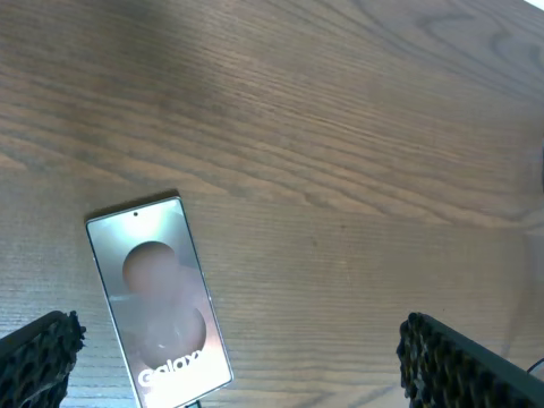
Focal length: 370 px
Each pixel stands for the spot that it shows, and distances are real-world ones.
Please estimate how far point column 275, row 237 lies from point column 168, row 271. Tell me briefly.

roughly 10.7 centimeters

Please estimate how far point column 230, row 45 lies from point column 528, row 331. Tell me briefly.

roughly 52.5 centimeters

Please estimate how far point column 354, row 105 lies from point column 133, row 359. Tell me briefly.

roughly 32.6 centimeters

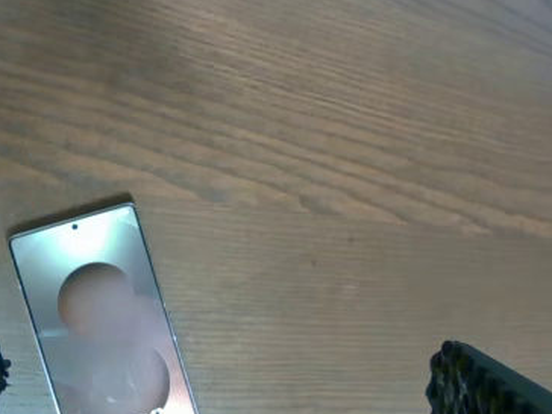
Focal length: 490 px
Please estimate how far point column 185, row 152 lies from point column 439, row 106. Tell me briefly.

roughly 24.5 centimeters

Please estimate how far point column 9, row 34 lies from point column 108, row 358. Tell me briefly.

roughly 20.2 centimeters

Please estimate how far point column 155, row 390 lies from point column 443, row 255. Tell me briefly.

roughly 26.7 centimeters

